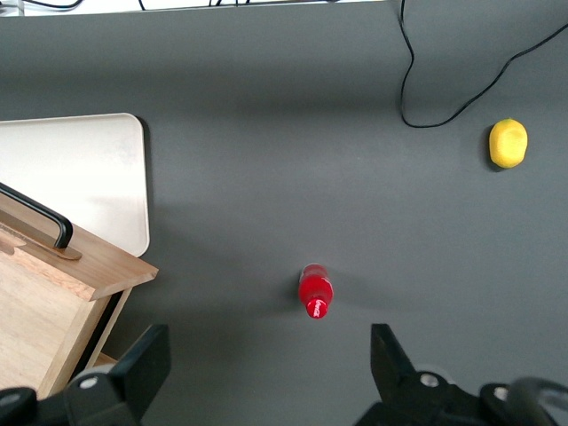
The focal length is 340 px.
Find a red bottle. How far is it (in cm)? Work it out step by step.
Position in the image: (316, 290)
Edge pixels: (299, 296), (331, 286)
Size in pixels = sqrt((331 - 299)^2 + (296 - 286)^2) = 34 px
Physical size ≈ 4.9 cm
Distance from the camera = focal length * physical size / size in pixels = 340 * 4.9 / 34 = 49.0 cm
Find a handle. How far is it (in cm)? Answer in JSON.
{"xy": [66, 226], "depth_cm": 37.3}
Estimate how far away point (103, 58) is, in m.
0.63
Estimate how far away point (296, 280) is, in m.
0.63
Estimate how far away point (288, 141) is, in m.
0.62
